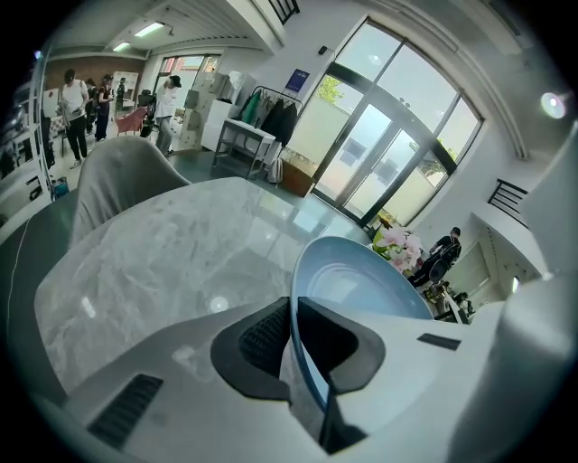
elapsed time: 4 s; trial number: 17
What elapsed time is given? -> The elapsed time is 4 s.
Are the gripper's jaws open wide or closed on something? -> The jaws are closed on the rim of a dish.
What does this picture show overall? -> A robot gripper holds a blue dish by its rim over a marble-patterned table, in a bright room with tall glass doors, a clothes rack and several people in the background.
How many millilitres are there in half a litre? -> There are 500 millilitres in half a litre.
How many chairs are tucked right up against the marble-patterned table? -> There is one chair at the table.
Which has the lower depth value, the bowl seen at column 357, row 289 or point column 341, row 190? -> The bowl seen at column 357, row 289.
